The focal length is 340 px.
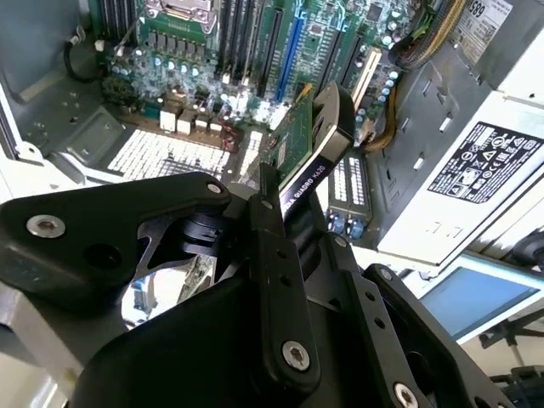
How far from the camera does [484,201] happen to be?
266 mm

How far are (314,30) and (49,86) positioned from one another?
0.253 m

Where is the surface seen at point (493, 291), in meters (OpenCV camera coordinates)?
(0.377, 0.150, 0.564)

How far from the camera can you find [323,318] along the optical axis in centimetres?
8.5

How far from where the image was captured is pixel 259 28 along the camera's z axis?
33.2 cm

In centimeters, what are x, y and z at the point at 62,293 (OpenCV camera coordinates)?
(-3.9, 1.7, 6.2)

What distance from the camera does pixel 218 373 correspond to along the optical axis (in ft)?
0.199

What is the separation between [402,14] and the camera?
1.018ft

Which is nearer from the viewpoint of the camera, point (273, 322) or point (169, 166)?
point (273, 322)

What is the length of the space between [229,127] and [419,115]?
0.695 feet

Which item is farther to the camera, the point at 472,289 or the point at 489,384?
the point at 472,289

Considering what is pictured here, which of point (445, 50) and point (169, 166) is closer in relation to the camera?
point (445, 50)

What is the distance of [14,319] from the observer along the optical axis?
0.062m

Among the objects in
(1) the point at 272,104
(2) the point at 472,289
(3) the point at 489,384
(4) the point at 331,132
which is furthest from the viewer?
(2) the point at 472,289

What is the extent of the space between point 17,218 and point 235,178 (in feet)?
0.901

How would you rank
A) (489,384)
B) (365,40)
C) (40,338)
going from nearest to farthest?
(40,338) → (489,384) → (365,40)

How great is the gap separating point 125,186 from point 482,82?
23.6cm

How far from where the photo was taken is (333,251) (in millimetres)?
113

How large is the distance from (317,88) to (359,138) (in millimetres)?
74

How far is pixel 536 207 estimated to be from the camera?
1.528 ft

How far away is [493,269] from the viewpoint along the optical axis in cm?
52.7

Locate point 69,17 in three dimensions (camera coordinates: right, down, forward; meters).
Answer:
(-0.191, -0.176, 0.315)

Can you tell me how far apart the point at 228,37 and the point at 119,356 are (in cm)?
34.6
